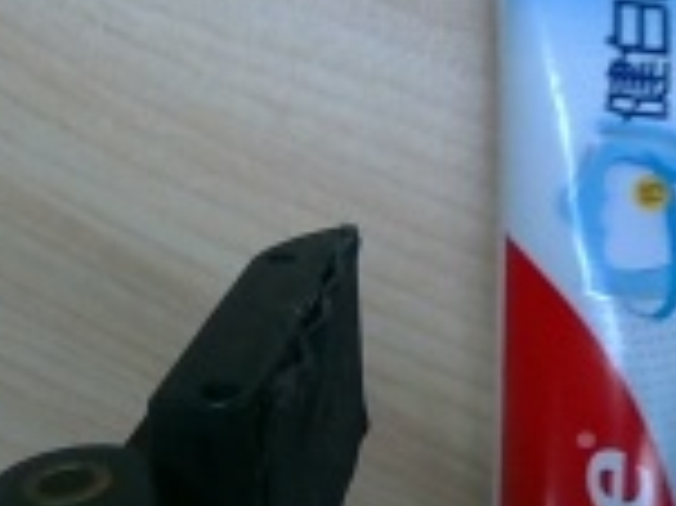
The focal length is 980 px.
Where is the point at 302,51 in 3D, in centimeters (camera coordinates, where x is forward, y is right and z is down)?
(17.5, -0.6, -3.6)

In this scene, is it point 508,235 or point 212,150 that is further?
point 212,150

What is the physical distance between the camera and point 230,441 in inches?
2.85

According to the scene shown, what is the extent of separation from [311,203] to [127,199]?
0.102ft

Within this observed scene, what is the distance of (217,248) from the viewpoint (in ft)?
0.576

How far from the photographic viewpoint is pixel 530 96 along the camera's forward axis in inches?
5.92

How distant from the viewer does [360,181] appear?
0.174m

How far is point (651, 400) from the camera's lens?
0.458 ft

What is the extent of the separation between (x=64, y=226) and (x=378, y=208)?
0.053 metres

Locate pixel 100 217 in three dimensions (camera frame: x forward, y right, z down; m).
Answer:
(0.177, -0.040, -0.006)

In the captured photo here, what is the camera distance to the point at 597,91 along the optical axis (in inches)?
5.84

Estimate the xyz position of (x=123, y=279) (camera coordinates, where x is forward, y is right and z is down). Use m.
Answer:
(0.177, -0.036, 0.005)

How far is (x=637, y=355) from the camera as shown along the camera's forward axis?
0.141m

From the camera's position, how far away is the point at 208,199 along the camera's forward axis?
0.176m

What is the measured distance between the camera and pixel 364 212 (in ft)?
0.570

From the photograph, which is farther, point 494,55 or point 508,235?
point 494,55

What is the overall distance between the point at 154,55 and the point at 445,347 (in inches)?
2.83

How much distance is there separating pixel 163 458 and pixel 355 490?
0.104 m
